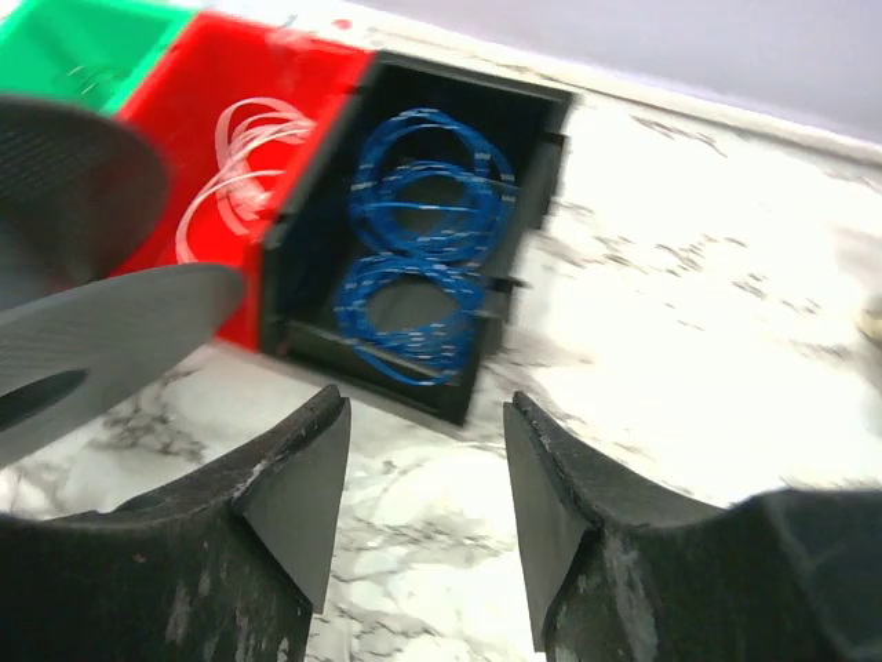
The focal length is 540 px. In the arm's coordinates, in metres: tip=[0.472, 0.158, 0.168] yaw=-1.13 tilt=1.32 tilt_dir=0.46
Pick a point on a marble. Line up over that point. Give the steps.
Marble: pixel (681, 330)
Where the gripper would land: (460, 495)
Gap right in the picture ≈ 0.131 m
Gap up in the picture ≈ 0.090 m
Picture right, in the arm's axes = (cos(yaw), sin(yaw)) = (cos(-1.13), sin(-1.13)) = (0.427, -0.904)
Picture up, in the arm's axes = (-sin(yaw), cos(yaw)) = (0.904, 0.427)
Move = gap right × picture right + gap up × picture up = 0.131 × (0.427, -0.904) + 0.090 × (0.904, 0.427) = (0.137, -0.080) m
New position = tip + move = (0.472, 0.158) + (0.137, -0.080) = (0.609, 0.078) m
Distance to move = √(0.137² + (-0.080)²) = 0.159 m
Already lined up (within 0.02 m)? 0.159 ≥ 0.02, so no
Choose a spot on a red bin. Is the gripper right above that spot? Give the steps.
Red bin: pixel (225, 61)
Where the gripper would land: (460, 495)
Gap right in the picture ≈ -0.141 m
Gap up in the picture ≈ 0.261 m
Picture right, in the arm's axes = (cos(yaw), sin(yaw)) = (cos(-1.13), sin(-1.13)) = (0.427, -0.904)
Picture up, in the arm's axes = (-sin(yaw), cos(yaw)) = (0.904, 0.427)
Move = gap right × picture right + gap up × picture up = -0.141 × (0.427, -0.904) + 0.261 × (0.904, 0.427) = (0.176, 0.239) m
New position = tip + move = (0.472, 0.158) + (0.176, 0.239) = (0.648, 0.397) m
Distance to move = √(0.176² + 0.239²) = 0.297 m
Lined up (within 0.02 m)? 0.297 ≥ 0.02, so no
